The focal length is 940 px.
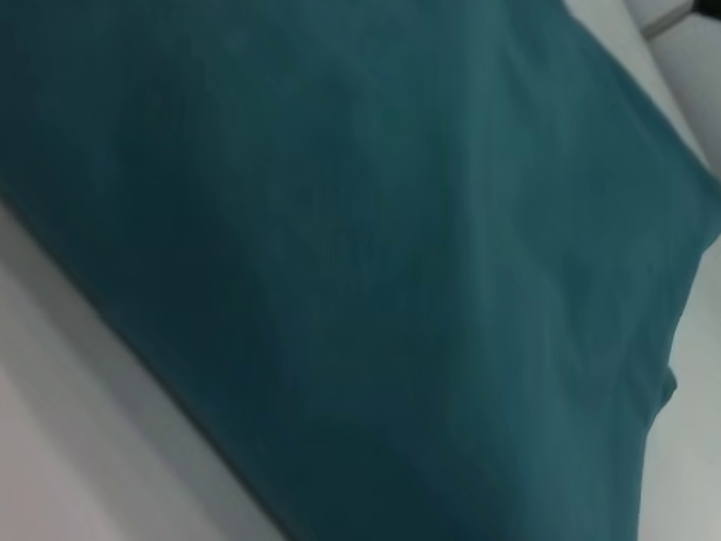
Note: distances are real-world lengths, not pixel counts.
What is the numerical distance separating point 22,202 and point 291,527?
0.086 m

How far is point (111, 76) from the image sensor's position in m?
0.183

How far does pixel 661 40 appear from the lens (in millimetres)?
736

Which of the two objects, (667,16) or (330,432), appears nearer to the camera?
(330,432)

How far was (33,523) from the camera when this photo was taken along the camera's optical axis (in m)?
0.164

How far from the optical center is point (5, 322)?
0.178 m

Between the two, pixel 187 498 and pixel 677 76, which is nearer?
pixel 187 498

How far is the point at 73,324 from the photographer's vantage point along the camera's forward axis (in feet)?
0.621

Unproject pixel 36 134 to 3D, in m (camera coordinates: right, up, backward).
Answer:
(-0.061, 0.026, -0.182)

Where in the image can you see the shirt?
(375, 259)

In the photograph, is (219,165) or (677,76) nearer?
(219,165)

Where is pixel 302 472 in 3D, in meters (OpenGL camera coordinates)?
(-0.012, -0.042, -0.196)

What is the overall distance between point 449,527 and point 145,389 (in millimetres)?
69

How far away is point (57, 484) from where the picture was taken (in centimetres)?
17.1

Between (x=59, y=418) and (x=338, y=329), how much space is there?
0.182 feet

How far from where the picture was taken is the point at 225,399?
0.193 metres

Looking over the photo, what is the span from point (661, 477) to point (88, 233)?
0.283 meters

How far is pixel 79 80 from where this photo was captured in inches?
7.15
